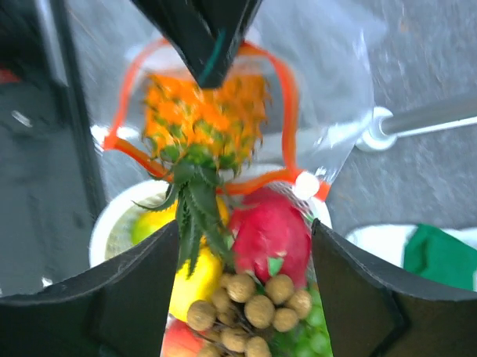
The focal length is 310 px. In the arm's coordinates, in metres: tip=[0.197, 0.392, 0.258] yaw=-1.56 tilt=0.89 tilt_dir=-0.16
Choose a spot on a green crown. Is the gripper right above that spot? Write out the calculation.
Green crown: pixel (192, 203)
Going straight down, the gripper lands at: (207, 206)
Gap right in the image: about -0.023 m
Gap up in the image: about 0.010 m
Image right, in the arm's axes = (cos(yaw), sin(yaw)) = (cos(-1.56), sin(-1.56)) = (0.011, -1.000)
Image up, in the arm's axes = (-sin(yaw), cos(yaw)) = (1.000, 0.011)
Move = gap right * image right + gap up * image up = -0.023 * (0.011, -1.000) + 0.010 * (1.000, 0.011) = (0.010, 0.023) m
New position = tip + move = (0.197, 0.392) + (0.010, 0.023) = (0.207, 0.415) m
Length of the move = sqrt(0.010^2 + 0.023^2) = 0.025 m
Lined up (within 0.02 m)? 0.025 >= 0.02, so no
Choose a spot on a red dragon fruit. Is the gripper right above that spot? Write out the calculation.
Red dragon fruit: pixel (266, 230)
Going straight down, the gripper lands at: (207, 206)
Gap right in the image: about 0.051 m
Gap up in the image: about -0.021 m
Image right, in the arm's axes = (cos(yaw), sin(yaw)) = (cos(-1.56), sin(-1.56)) = (0.011, -1.000)
Image up, in the arm's axes = (-sin(yaw), cos(yaw)) = (1.000, 0.011)
Move = gap right * image right + gap up * image up = 0.051 * (0.011, -1.000) + (-0.021) * (1.000, 0.011) = (-0.020, -0.051) m
New position = tip + move = (0.197, 0.392) + (-0.020, -0.051) = (0.177, 0.341) m
Length of the move = sqrt((-0.020)^2 + (-0.051)^2) = 0.055 m
Lined up (within 0.02 m)? 0.055 >= 0.02, so no
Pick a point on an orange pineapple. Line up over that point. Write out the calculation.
Orange pineapple: pixel (207, 117)
Going straight down, the gripper lands at: (207, 206)
Gap right in the image: about -0.013 m
Gap up in the image: about 0.070 m
Image right, in the arm's axes = (cos(yaw), sin(yaw)) = (cos(-1.56), sin(-1.56)) = (0.011, -1.000)
Image up, in the arm's axes = (-sin(yaw), cos(yaw)) = (1.000, 0.011)
Move = gap right * image right + gap up * image up = -0.013 * (0.011, -1.000) + 0.070 * (1.000, 0.011) = (0.070, 0.014) m
New position = tip + move = (0.197, 0.392) + (0.070, 0.014) = (0.267, 0.406) m
Length of the move = sqrt(0.070^2 + 0.014^2) = 0.071 m
Lined up before the move (within 0.02 m)? 0.071 >= 0.02, so no
